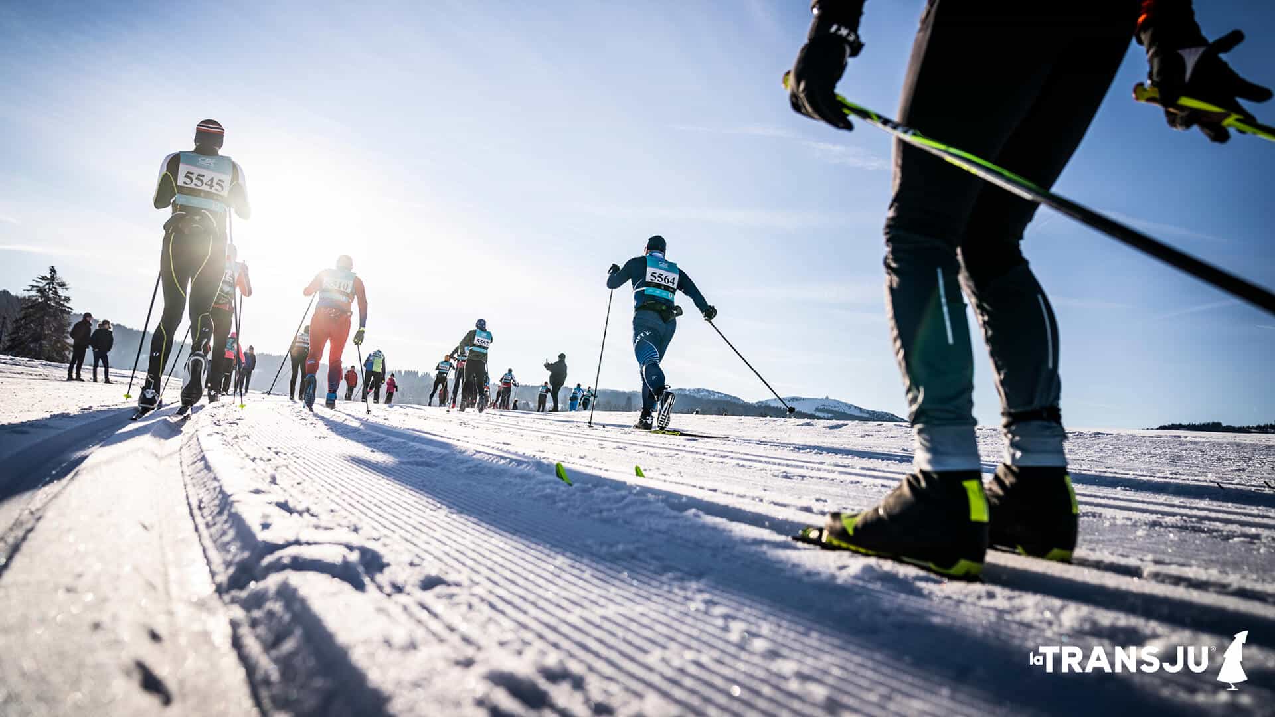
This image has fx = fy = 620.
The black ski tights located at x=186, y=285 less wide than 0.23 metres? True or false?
false
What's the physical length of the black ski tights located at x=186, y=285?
about 1.16 metres
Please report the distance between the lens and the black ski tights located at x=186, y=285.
about 3.91 metres
